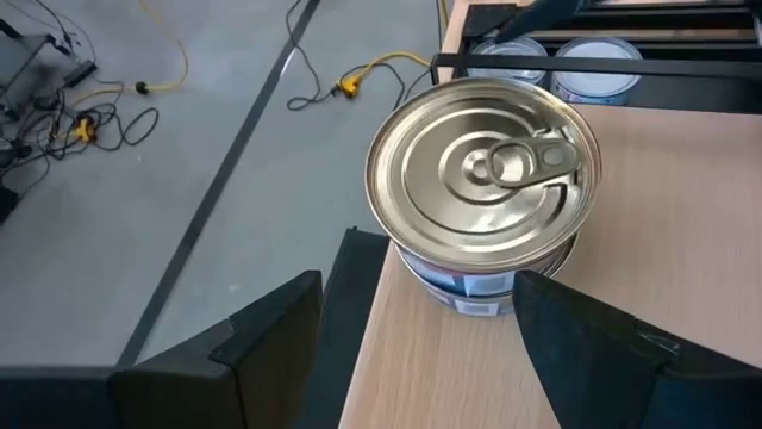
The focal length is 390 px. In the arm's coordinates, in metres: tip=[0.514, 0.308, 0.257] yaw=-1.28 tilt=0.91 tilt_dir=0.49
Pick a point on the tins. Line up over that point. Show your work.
Tins: at (483, 190)
Going straight down, the gripper lands at: (455, 356)
Offset right in the image: about 0.023 m
Offset up in the image: about 0.044 m
Image right, in the arm's axes = (cos(yaw), sin(yaw)) = (cos(-1.28), sin(-1.28)) = (0.287, -0.958)
Image up, in the arm's axes = (-sin(yaw), cos(yaw)) = (0.958, 0.287)
Move = offset right * image right + offset up * image up = 0.023 * (0.287, -0.958) + 0.044 * (0.958, 0.287) = (0.049, -0.009) m
Goal = tip + move = (0.514, 0.308) + (0.049, -0.009) = (0.563, 0.299) m
Distance to move = sqrt(0.049^2 + (-0.009)^2) = 0.050 m
Lined up before the move (within 0.02 m)? 0.050 >= 0.02, so no
